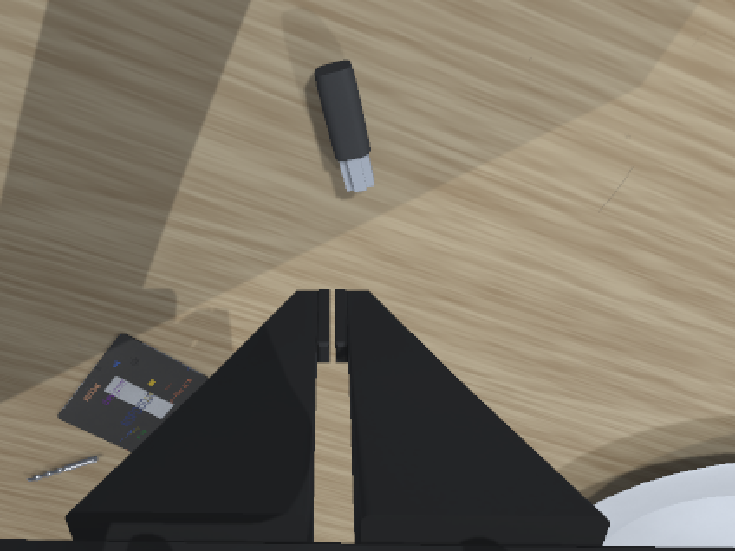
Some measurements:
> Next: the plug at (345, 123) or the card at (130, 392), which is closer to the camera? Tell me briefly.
That's the plug.
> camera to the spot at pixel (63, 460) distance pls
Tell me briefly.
It's 0.339 m away.
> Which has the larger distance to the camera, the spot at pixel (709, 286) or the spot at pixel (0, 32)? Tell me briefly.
The spot at pixel (709, 286) is the more distant one.
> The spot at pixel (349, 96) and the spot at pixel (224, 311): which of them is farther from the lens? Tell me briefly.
The spot at pixel (224, 311).
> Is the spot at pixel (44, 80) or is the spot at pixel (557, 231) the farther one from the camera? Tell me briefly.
The spot at pixel (557, 231) is farther.
